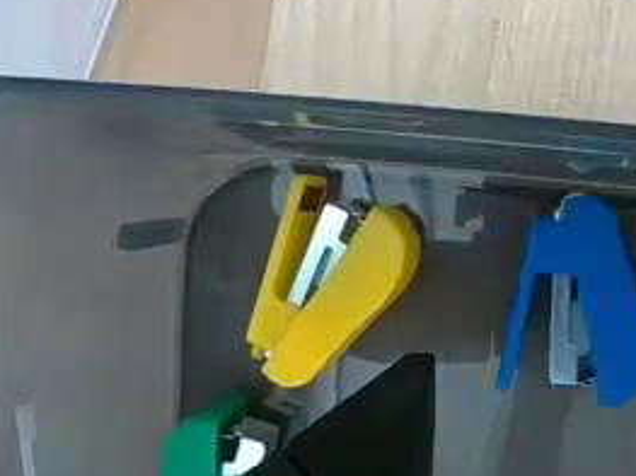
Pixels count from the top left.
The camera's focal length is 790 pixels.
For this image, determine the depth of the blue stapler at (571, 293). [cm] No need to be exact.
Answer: 15
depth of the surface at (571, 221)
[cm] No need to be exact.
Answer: 15
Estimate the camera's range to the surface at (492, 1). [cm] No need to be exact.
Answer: 16
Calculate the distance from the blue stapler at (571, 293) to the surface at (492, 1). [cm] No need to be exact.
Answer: 6
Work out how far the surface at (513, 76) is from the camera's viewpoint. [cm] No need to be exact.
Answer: 16
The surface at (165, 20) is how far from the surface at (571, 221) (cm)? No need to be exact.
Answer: 10
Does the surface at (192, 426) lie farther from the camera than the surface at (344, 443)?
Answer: yes
